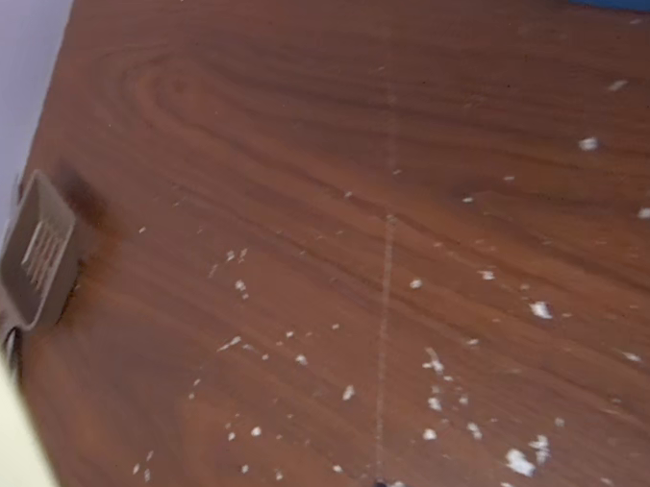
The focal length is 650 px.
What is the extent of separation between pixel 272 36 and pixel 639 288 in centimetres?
26.0

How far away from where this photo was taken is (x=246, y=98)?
1.424 ft

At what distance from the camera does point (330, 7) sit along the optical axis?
40.3 centimetres

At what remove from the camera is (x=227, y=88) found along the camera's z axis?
446mm

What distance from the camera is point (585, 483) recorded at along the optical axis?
0.284 m

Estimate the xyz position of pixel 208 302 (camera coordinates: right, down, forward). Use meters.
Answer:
(-0.077, 0.034, 0.414)

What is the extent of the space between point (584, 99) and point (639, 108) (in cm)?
2.2

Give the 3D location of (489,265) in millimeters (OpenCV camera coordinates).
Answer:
(73, 7, 322)

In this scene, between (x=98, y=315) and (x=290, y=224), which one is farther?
(x=98, y=315)

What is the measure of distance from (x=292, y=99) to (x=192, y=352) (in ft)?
0.540

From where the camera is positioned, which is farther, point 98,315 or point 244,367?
point 98,315

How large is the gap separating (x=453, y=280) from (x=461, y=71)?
102 mm

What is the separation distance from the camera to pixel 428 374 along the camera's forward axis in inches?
12.94

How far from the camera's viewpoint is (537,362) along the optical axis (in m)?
0.303

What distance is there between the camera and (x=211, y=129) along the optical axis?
0.447 meters

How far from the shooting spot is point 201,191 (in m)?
0.439

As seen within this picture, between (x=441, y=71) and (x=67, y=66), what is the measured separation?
1.293 ft

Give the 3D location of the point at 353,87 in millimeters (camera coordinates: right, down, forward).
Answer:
(15, -88, 386)

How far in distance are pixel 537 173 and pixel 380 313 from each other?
9.9 cm

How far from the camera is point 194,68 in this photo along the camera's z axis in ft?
1.543
